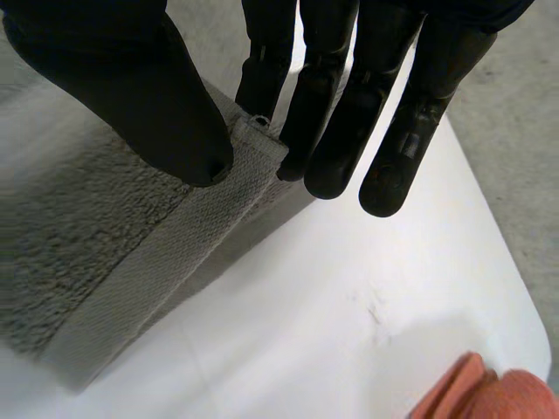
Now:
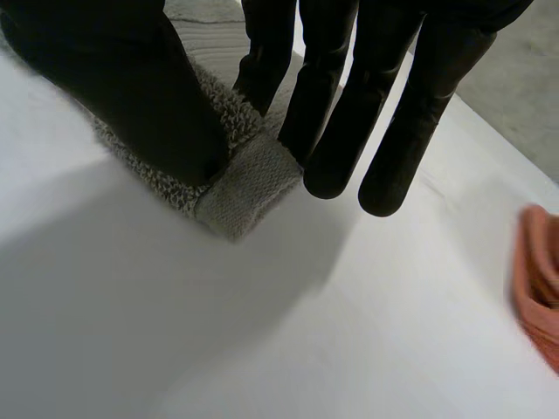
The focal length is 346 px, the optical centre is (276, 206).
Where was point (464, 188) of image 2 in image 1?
[415, 319]
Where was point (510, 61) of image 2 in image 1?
[548, 192]
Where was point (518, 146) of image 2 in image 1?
[522, 271]
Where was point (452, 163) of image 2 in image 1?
[420, 289]
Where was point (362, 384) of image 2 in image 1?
out of view
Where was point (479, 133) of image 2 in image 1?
[482, 251]
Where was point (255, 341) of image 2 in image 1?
out of view
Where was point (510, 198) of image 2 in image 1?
[465, 335]
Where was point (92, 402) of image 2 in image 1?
out of view
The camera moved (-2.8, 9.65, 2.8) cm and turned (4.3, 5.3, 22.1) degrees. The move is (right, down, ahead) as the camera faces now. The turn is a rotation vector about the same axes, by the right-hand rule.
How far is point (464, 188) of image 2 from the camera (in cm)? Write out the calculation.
Match in image 1: (415, 319)
Lens distortion: small
With the camera's turn undone = (415, 319) rotated by (-4.3, -5.3, -22.1) degrees = (418, 289)
Parallax in y = 289 − 188 = 101 px
Pixels from centre = 289 − 206 = 83 px
Depth = (focal length × move down − pixels from centre × move ahead) ÷ parallax = (346 × 9.65 − 83 × 2.8) ÷ 101 = (3338.9 − 232.4) ÷ 101 = 3106.5 ÷ 101 = 30.8 cm
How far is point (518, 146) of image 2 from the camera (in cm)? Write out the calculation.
Match in image 1: (522, 271)
Lens distortion: small
With the camera's turn undone = (522, 271) rotated by (-4.3, -5.3, -22.1) degrees = (489, 206)
Parallax in y = 206 − 146 = 60 px
Pixels from centre = 206 − 206 = 0 px
Depth = (focal length × move down − pixels from centre × move ahead) ÷ parallax = (346 × 9.65 − 0 × 2.8) ÷ 60 = (3338.9 − 0) ÷ 60 = 3338.9 ÷ 60 = 55.6 cm
